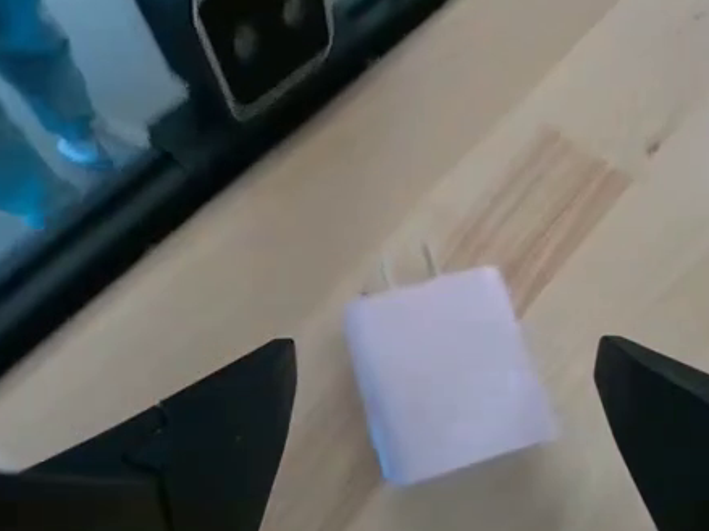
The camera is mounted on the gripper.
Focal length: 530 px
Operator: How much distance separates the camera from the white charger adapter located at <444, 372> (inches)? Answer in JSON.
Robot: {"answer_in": 4.6}
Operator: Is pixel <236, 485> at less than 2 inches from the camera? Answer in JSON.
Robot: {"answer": false}
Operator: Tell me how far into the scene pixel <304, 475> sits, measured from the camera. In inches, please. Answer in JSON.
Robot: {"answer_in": 5.4}
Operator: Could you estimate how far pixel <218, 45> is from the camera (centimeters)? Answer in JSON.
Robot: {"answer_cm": 14.2}
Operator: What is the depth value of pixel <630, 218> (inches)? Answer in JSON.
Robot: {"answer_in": 6.3}
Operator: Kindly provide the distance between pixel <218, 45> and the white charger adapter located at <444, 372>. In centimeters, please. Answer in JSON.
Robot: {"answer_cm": 10.2}
